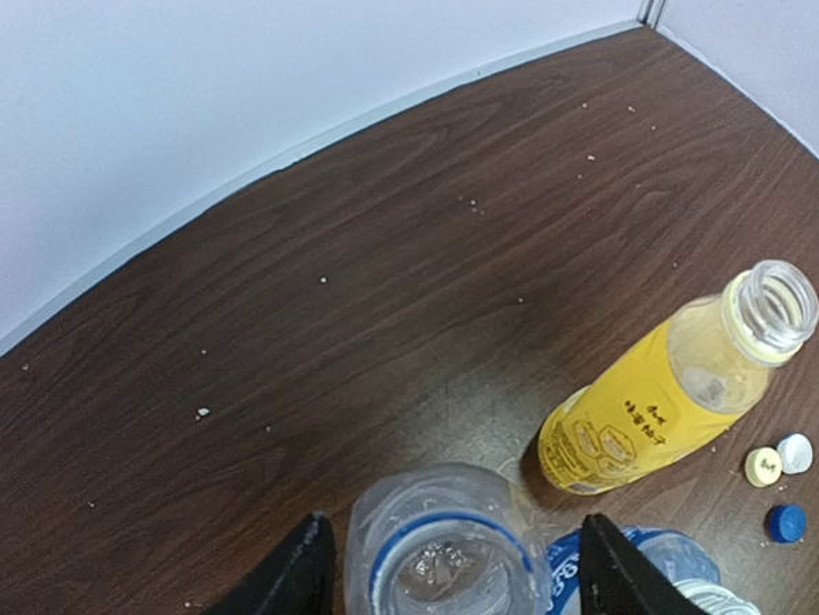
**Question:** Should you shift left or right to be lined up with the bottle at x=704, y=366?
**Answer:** right

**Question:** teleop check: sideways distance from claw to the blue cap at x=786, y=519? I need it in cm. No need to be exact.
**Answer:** About 25 cm right, I think.

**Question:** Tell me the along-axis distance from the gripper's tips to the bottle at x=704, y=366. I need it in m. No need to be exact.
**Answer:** 0.05 m or so.

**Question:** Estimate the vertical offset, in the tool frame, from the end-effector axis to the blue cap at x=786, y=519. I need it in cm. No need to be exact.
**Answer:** Go 17 cm down.

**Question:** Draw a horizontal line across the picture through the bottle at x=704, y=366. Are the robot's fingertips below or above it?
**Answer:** In the picture, the robot's fingertips are below the bottle at x=704, y=366.

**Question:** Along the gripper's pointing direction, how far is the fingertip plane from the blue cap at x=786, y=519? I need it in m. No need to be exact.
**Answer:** Roughly 0.11 m ahead of the tips.

